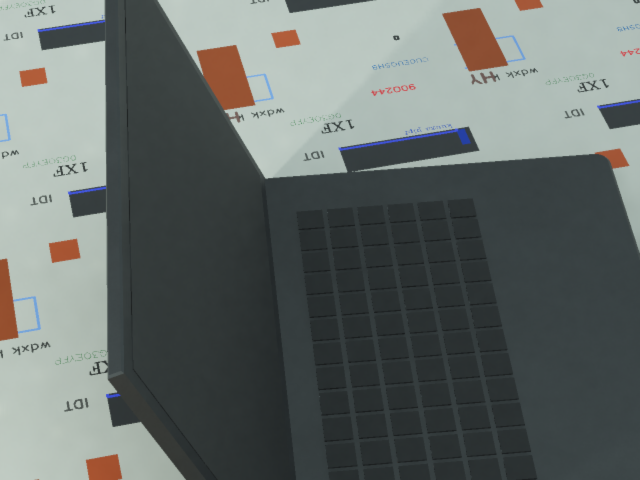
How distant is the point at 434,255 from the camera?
1.082m

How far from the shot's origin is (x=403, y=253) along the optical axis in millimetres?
1083

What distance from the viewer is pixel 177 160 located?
956 millimetres

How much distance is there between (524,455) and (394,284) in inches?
5.82

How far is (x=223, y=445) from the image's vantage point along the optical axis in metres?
0.856

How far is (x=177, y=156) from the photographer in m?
0.958

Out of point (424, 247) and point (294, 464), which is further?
point (424, 247)

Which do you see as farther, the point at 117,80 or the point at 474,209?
the point at 474,209

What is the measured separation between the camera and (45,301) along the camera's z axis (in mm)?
1077

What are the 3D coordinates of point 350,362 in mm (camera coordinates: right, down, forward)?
(17, 70, 1020)

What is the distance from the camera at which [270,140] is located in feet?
3.881

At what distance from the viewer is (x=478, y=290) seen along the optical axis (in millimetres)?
1059

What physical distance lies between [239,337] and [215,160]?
13.0 cm

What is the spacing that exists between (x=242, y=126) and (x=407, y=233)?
161mm

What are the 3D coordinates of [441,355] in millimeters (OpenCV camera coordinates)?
(70, 66, 1023)

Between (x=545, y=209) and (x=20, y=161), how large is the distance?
0.345 m

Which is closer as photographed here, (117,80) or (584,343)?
(117,80)
